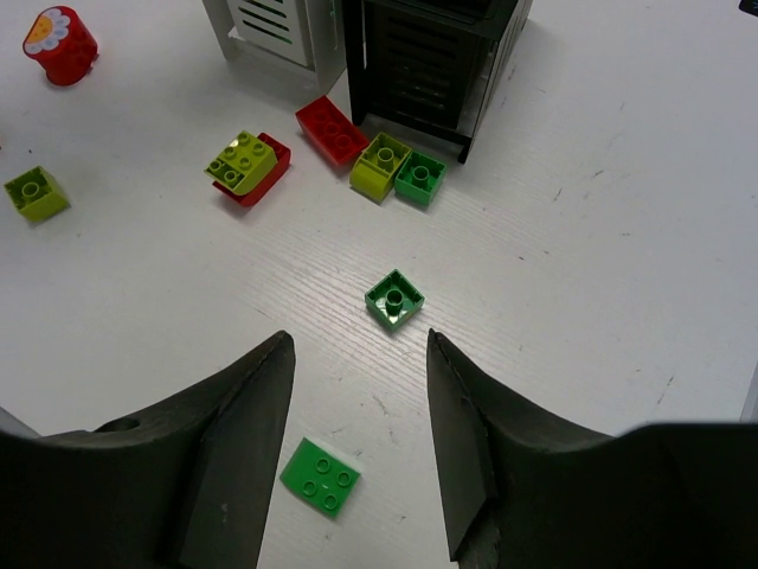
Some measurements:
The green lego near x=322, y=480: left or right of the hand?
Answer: Left
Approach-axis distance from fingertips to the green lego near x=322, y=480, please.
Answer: ~0.5 in
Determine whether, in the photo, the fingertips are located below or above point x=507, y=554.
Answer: Above
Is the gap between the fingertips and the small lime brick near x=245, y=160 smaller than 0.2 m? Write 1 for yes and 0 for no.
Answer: 0
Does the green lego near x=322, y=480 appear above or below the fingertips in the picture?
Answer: Below
